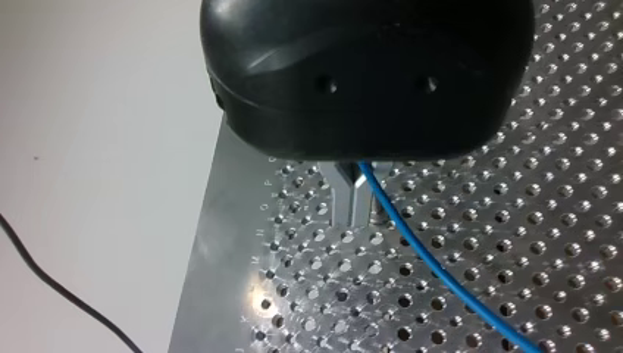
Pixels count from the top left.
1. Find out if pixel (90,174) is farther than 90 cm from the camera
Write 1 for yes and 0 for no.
0
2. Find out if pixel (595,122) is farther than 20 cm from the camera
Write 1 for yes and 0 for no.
1
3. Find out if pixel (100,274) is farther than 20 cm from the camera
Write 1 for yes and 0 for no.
1
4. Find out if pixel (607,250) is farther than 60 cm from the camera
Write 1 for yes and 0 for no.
0
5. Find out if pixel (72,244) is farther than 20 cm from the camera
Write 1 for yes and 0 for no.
1
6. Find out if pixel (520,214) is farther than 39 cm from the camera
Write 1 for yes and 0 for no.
0
